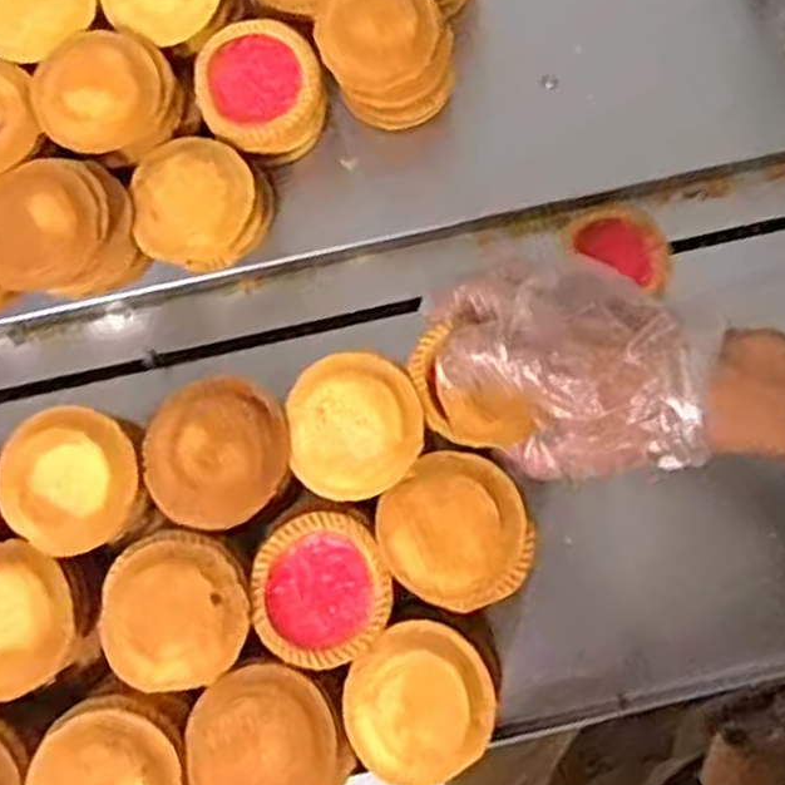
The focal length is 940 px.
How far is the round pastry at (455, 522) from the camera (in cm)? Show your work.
Endpoints: (455, 450), (455, 614)
Physical size ≈ 8.1 cm
Size in the image = 614 - 450 = 164 px
Distance from the camera = focal length · physical size / size in the image = 940 · 8.1 / 164 = 46.4 cm
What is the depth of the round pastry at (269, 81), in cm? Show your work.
Endpoints: (266, 18), (266, 159)
Physical size ≈ 8.2 cm
Size in the image = 159 - 18 = 141 px
Distance from the camera = focal length · physical size / size in the image = 940 · 8.2 / 141 = 54.7 cm
